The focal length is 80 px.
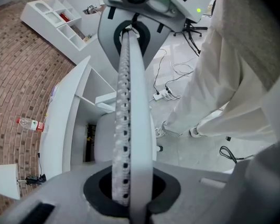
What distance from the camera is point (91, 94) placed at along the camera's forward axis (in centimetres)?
83.7

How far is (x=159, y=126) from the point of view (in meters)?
0.86

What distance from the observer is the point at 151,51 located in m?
0.11

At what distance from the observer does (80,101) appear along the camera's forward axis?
1.514ft

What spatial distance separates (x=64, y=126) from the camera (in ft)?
0.86

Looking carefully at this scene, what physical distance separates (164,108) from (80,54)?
4.691 ft

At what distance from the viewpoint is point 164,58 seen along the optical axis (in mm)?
1236

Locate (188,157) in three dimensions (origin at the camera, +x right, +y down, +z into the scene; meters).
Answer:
(0.487, 0.426, 0.646)

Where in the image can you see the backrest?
(105, 136)

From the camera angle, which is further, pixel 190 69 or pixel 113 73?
pixel 113 73

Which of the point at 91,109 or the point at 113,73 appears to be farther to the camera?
the point at 113,73

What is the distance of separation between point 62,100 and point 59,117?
0.14 m

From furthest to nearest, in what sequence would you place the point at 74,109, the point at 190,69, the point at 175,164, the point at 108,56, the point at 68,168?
the point at 190,69, the point at 175,164, the point at 74,109, the point at 68,168, the point at 108,56

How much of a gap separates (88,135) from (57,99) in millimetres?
781

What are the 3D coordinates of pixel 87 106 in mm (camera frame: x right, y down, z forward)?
(-398, -51, 531)

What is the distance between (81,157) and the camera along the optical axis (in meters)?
0.65

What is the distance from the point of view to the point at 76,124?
2.274ft

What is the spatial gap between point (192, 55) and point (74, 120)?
1.76 meters
